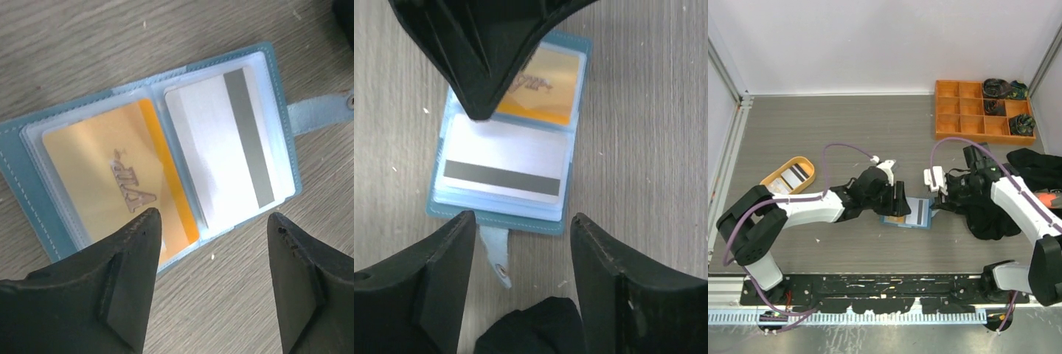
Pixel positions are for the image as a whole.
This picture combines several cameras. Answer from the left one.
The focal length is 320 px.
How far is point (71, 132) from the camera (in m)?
0.140
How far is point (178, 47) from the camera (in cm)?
17.4
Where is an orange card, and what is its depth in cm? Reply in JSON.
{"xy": [105, 184], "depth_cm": 15.1}
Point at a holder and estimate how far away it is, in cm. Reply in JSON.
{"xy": [8, 147], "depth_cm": 13.0}
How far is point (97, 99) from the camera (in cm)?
15.3
